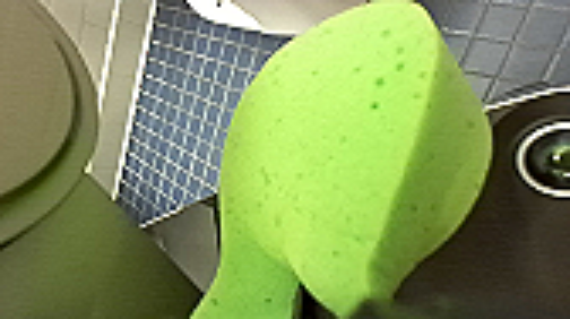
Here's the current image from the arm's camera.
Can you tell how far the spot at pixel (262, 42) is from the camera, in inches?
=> The distance from the camera to the spot at pixel (262, 42) is 27.2 in.
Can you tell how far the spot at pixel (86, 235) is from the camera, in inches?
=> The distance from the camera to the spot at pixel (86, 235) is 5.4 in.
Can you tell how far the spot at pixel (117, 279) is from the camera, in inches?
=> The distance from the camera to the spot at pixel (117, 279) is 5.6 in.
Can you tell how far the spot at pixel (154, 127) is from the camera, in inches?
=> The distance from the camera to the spot at pixel (154, 127) is 35.7 in.
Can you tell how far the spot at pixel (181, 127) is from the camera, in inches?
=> The distance from the camera to the spot at pixel (181, 127) is 33.2 in.
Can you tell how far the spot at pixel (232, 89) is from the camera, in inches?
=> The distance from the camera to the spot at pixel (232, 89) is 29.2 in.
